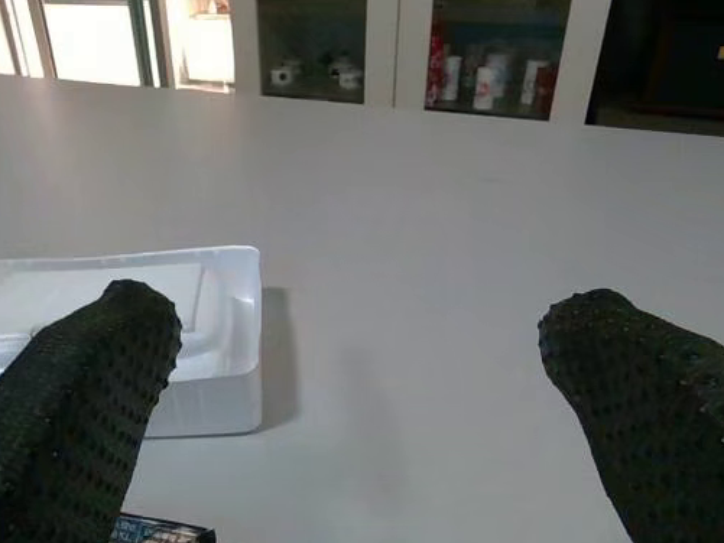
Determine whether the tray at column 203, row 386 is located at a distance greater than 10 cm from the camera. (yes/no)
yes

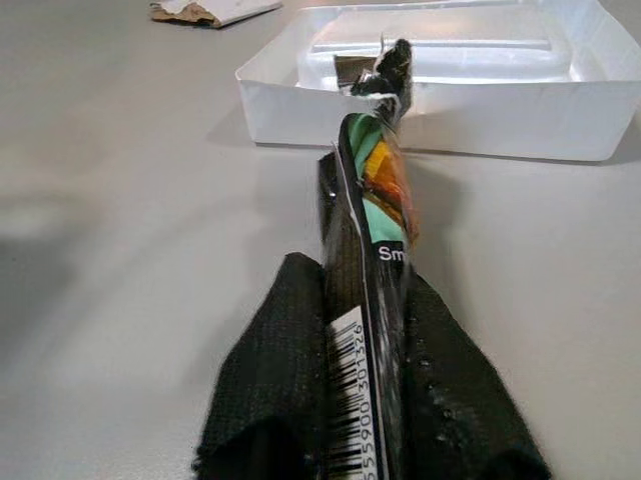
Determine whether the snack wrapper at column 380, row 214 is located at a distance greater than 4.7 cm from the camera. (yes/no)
yes

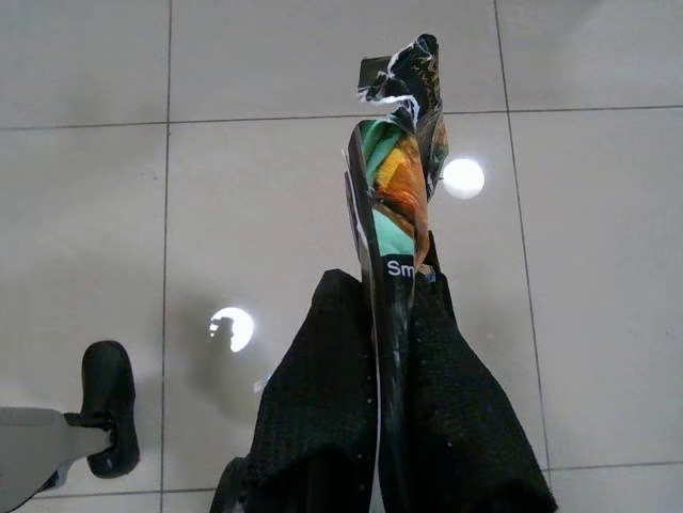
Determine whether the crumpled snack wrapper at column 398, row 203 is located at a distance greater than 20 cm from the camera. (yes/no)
no

